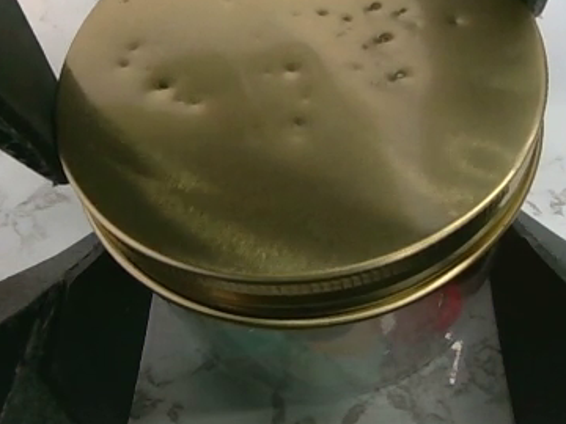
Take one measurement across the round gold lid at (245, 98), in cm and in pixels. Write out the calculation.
True span ~ 7.8 cm
Edges: (58, 98), (544, 98)
Apparent span = 544 - 58 = 486 px
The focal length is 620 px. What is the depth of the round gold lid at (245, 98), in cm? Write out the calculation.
Distance from the camera = focal length * true span / apparent span = 620 * 7.8 / 486 = 10.0 cm
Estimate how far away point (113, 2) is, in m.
0.113
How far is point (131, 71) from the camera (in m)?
0.103
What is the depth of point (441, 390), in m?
0.132
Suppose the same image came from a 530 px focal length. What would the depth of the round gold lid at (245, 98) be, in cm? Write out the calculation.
Distance from the camera = focal length * true span / apparent span = 530 * 7.8 / 486 = 8.5 cm
